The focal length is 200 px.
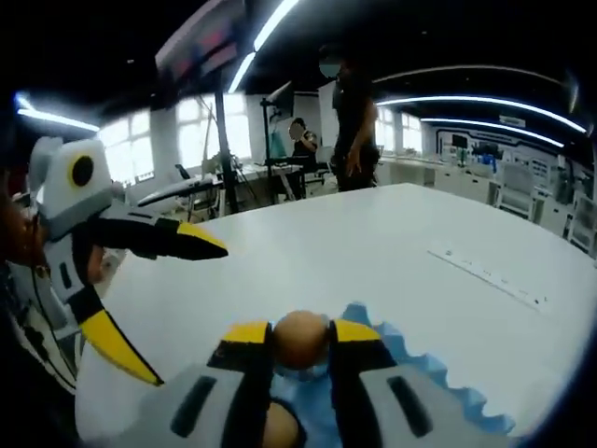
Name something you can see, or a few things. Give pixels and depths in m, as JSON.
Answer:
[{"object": "blue egg tray", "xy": [433, 368], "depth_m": 0.086}]

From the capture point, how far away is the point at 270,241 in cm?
37.8

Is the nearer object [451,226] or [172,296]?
[172,296]

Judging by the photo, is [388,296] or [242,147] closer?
[388,296]

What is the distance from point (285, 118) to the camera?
4.820 ft

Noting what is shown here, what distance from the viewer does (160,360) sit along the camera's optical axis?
4.98 inches

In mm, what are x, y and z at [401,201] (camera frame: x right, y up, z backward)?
(339, 100, -595)

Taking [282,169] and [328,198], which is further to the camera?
[282,169]

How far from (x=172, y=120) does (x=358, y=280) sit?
4.700m

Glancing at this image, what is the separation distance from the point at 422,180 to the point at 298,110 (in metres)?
3.240

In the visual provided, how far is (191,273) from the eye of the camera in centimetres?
27.8

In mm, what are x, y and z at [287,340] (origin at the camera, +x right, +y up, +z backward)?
(-8, -64, -102)

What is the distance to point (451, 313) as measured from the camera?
161 millimetres

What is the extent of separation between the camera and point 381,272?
0.257m

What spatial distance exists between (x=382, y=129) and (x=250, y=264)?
5840 mm

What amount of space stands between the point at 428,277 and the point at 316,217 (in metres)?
0.313

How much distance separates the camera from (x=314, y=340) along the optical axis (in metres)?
0.103

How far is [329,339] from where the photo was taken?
4.21 inches
